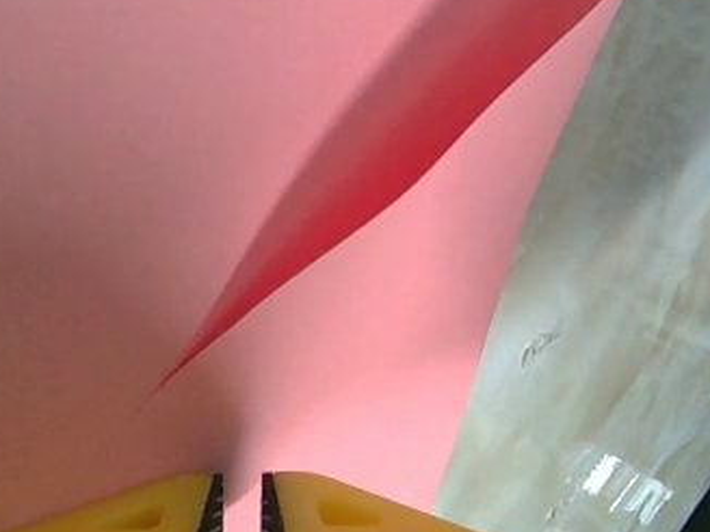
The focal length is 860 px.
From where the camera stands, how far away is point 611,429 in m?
0.220

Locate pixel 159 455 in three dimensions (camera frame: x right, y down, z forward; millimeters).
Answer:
(-20, 19, 85)

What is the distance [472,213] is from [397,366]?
0.023 meters

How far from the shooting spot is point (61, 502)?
0.077m

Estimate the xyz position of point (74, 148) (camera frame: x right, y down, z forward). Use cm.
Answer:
(-2.1, -0.9, 6.2)

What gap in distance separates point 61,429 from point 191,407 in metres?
0.016

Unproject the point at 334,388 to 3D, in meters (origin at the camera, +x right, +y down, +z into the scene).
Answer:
(-0.003, 0.015, 0.107)

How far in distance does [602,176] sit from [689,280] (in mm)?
84

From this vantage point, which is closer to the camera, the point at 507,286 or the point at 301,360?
the point at 301,360

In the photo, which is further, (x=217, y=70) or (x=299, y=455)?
(x=299, y=455)

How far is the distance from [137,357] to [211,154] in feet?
0.065

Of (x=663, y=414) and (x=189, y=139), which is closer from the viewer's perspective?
(x=189, y=139)

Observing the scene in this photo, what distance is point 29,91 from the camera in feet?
0.186

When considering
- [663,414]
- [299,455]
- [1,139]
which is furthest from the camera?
[663,414]

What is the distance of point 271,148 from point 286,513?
0.112 feet

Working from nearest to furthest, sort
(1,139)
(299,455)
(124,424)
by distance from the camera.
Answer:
(1,139)
(124,424)
(299,455)

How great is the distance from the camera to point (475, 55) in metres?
0.101

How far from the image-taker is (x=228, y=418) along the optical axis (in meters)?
0.092

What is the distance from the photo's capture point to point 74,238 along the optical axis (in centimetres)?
6.6

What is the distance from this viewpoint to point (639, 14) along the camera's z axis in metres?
0.133

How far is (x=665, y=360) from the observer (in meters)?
0.234

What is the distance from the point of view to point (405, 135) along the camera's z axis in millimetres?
96
